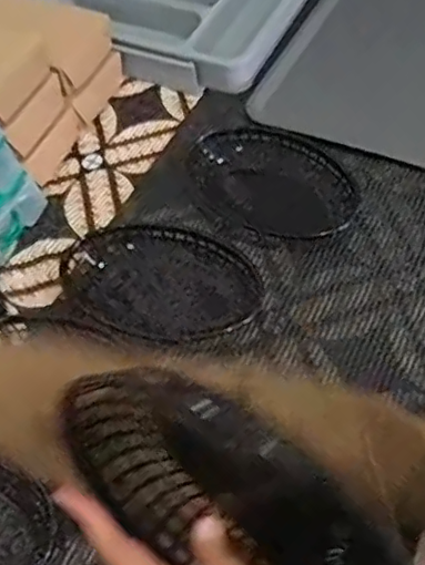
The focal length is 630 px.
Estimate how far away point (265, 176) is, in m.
0.693
